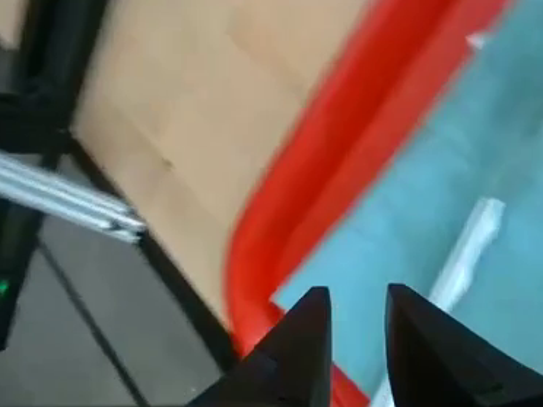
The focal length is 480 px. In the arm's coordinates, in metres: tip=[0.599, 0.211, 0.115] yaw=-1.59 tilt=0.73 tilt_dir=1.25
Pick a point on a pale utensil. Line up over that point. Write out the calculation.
Pale utensil: pixel (472, 253)
Where the gripper would land: (494, 243)
Error right in the picture ~ -0.007 m
Error up in the picture ~ -0.004 m
Picture right, in the arm's axes = (cos(yaw), sin(yaw)) = (cos(-1.59), sin(-1.59)) = (-0.019, -1.000)
Picture up, in the arm's axes = (-sin(yaw), cos(yaw)) = (1.000, -0.019)
Move = error right * picture right + error up * picture up = -0.007 * (-0.019, -1.000) + (-0.004) * (1.000, -0.019) = (-0.004, 0.007) m
New position = tip + move = (0.599, 0.211) + (-0.004, 0.007) = (0.595, 0.218) m
Length of the move = sqrt((-0.004)**2 + 0.007**2) = 0.008 m
Lined up before moving (within 0.02 m)? 0.008 < 0.02, so yes
